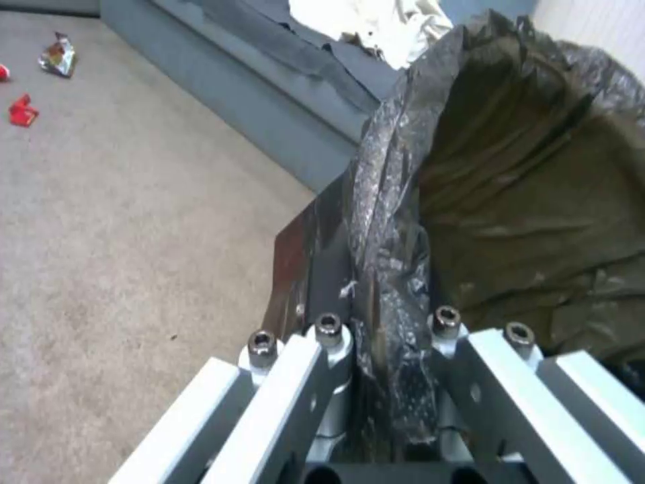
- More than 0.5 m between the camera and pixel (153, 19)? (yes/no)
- Yes.
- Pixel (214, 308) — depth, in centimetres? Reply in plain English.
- The camera is separated from pixel (214, 308) by 60.8 cm.
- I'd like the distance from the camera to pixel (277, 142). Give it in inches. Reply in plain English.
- The camera sees pixel (277, 142) at a depth of 39.6 in.
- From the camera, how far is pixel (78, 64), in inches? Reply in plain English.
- The distance from the camera to pixel (78, 64) is 42.9 in.
